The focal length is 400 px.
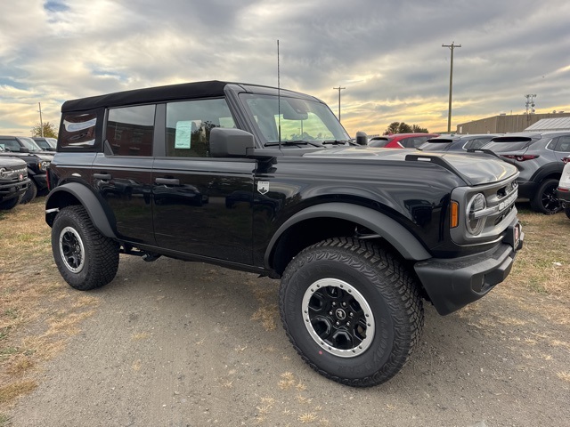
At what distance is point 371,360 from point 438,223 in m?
0.92

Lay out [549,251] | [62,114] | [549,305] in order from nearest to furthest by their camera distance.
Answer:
[549,305], [62,114], [549,251]

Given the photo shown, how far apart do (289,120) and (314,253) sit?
1280mm

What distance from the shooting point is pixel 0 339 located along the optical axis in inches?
127

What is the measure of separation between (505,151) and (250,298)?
6.59 meters

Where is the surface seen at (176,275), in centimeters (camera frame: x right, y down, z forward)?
(-127, 73, 469)

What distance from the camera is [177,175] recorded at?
325 centimetres

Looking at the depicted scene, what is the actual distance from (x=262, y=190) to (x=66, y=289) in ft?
9.24

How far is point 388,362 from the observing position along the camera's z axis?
237 cm

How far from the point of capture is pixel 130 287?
14.2ft

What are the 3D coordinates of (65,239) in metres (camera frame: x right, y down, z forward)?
(-2.31, 0.28, 4.21)

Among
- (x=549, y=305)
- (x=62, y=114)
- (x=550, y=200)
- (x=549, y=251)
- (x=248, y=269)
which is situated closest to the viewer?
(x=248, y=269)

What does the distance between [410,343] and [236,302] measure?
6.56ft

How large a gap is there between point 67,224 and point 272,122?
2.47 meters

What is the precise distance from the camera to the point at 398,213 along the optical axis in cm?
230

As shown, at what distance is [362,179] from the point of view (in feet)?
8.00

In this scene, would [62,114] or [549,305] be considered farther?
[62,114]

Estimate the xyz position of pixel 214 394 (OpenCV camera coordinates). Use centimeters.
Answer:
(-45, 114, 252)

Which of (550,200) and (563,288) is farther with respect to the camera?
(550,200)

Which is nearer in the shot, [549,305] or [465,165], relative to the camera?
[465,165]

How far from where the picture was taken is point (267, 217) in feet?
9.15

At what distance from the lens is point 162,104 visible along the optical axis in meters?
3.49

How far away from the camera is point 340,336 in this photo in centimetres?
257
